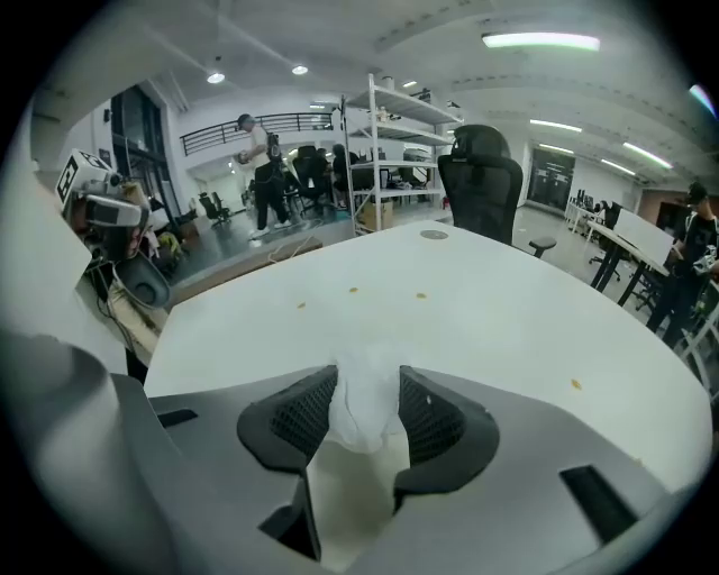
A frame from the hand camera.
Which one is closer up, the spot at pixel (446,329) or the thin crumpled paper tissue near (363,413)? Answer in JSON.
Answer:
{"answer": "thin crumpled paper tissue near (363,413)"}
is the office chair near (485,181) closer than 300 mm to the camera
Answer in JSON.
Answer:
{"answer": false}
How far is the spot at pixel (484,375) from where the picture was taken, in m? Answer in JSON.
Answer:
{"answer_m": 0.105}
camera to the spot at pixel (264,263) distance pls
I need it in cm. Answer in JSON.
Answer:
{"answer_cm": 165.6}
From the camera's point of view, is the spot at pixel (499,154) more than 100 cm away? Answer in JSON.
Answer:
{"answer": false}
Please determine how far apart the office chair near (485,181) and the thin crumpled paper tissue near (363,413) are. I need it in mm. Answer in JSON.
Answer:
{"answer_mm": 838}
